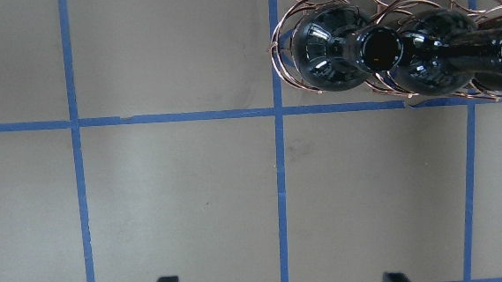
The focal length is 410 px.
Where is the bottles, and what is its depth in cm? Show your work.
Position in the image: (331, 51)
Edges: (323, 6), (363, 81)
Size in the image = √((363 − 323)² + (81 − 6)²) = 85 px
Actual size ≈ 6.9 cm
Distance = focal length × actual size ÷ size in the image = 410 × 6.9 ÷ 85 = 33.3 cm
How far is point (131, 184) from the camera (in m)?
0.496
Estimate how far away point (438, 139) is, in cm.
50.1
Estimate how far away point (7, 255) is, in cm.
50.3
